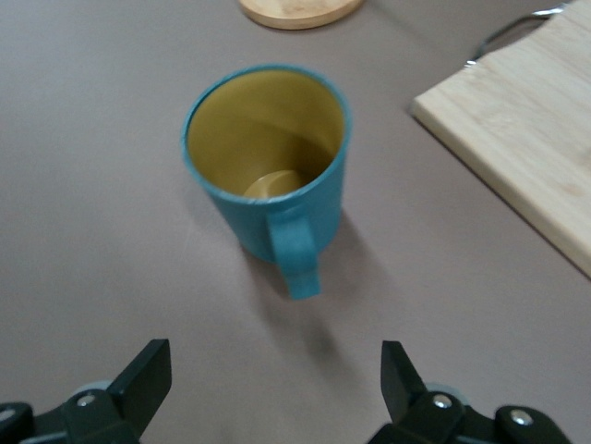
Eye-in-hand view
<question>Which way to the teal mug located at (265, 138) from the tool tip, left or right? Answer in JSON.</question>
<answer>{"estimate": "left"}</answer>
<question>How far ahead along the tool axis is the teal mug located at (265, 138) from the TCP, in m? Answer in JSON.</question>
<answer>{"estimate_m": 0.079}</answer>
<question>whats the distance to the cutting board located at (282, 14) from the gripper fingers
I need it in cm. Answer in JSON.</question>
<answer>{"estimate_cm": 31.7}</answer>
